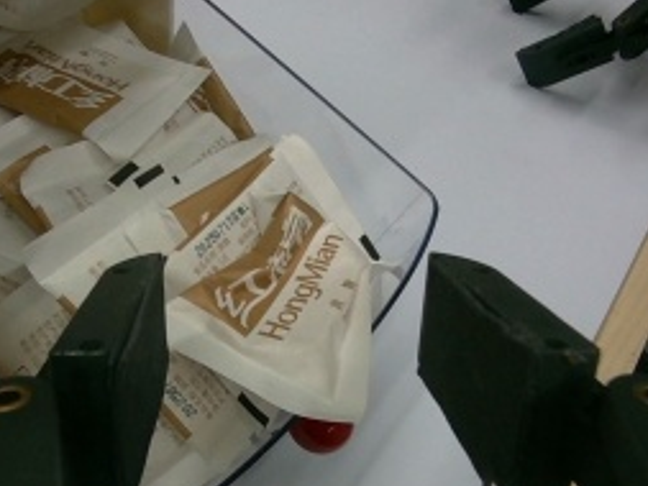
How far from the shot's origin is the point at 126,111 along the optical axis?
155 millimetres

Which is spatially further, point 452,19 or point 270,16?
point 452,19

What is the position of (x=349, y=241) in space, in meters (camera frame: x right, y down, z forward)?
(0.006, 0.000, 0.147)

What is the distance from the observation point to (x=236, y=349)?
11.9cm

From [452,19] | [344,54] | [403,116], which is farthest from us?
[452,19]

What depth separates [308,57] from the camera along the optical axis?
300mm

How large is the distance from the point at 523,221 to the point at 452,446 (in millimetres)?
114

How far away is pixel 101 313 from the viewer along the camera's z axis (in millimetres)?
75

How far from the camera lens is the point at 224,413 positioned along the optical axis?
13.0 centimetres

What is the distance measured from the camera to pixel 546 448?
7.5cm

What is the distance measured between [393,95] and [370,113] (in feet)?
0.070

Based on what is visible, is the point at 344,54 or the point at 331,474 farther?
the point at 344,54

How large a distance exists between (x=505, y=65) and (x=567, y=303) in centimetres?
16.1

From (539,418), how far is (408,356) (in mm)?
125

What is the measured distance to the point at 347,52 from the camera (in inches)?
12.26

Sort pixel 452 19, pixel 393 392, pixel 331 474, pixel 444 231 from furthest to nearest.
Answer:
1. pixel 452 19
2. pixel 444 231
3. pixel 393 392
4. pixel 331 474

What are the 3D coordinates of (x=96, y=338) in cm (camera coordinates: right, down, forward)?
(-3.0, 1.2, 6.9)

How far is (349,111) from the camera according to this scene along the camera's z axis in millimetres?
278

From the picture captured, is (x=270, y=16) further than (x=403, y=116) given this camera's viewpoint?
Yes

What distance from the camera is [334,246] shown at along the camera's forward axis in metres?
0.143

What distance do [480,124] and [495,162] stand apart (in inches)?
1.09

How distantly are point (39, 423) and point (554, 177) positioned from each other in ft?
0.867

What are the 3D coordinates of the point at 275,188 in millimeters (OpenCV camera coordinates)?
(-14, -15, 150)
